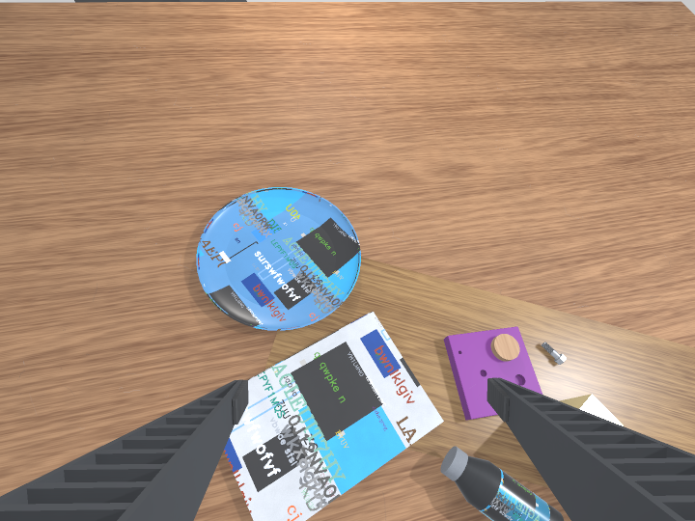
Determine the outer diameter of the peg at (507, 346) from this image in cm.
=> 3.1
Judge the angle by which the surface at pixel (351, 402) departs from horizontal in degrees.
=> 0
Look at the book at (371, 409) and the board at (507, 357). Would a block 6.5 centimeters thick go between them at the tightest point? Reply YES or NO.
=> NO.
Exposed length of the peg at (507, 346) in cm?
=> 0.9
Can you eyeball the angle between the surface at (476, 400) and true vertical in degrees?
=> 90
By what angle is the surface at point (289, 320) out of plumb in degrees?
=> 67
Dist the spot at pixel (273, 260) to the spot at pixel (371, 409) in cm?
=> 21.9
